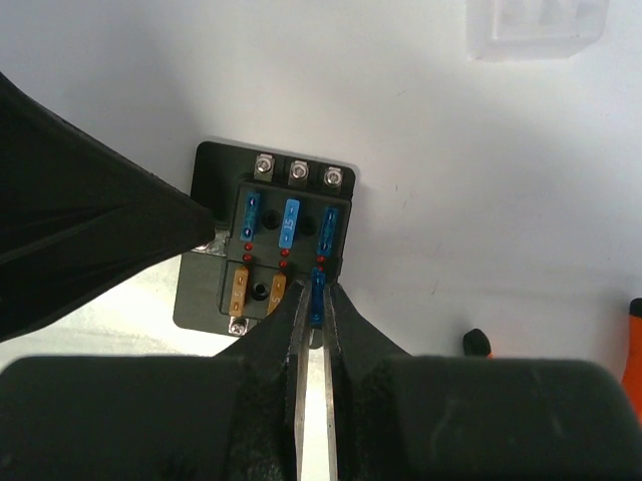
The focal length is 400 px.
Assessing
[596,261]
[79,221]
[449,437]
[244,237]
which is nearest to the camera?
[449,437]

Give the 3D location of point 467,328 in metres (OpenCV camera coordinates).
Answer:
(0.070, 0.042, 0.192)

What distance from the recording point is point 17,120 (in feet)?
0.313

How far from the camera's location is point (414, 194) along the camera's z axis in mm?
182

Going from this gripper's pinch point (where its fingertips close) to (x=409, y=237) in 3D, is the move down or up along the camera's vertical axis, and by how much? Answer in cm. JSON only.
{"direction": "up", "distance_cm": 2.0}

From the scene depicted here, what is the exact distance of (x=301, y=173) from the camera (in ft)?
0.556

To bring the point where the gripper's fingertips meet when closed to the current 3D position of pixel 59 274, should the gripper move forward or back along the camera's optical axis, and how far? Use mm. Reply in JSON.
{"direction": "back", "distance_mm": 34}

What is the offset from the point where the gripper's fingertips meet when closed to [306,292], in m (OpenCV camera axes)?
(0.000, -0.002, -0.021)

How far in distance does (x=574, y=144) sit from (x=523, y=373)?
18.9 centimetres

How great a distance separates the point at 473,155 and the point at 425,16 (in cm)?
6.5

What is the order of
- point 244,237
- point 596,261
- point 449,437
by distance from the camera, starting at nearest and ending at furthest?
point 449,437, point 244,237, point 596,261

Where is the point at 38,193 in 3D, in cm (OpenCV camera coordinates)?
(-7.6, -1.3, 10.4)

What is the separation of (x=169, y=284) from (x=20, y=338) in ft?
0.245

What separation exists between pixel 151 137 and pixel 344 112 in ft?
0.281

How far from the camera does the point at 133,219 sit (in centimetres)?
12.7

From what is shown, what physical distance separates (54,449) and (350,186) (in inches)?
6.16

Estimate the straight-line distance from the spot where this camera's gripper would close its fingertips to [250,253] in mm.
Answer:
35

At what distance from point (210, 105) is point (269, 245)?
0.219 feet

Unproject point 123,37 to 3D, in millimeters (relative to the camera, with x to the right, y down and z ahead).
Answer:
(-85, -88, 166)

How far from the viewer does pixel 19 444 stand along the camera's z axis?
0.095ft

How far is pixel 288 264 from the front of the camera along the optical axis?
0.169 meters

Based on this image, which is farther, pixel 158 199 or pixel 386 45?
pixel 386 45

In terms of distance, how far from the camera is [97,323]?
7.17 inches

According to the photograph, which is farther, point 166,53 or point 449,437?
point 166,53

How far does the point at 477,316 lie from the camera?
7.53 inches

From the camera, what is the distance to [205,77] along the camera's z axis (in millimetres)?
170
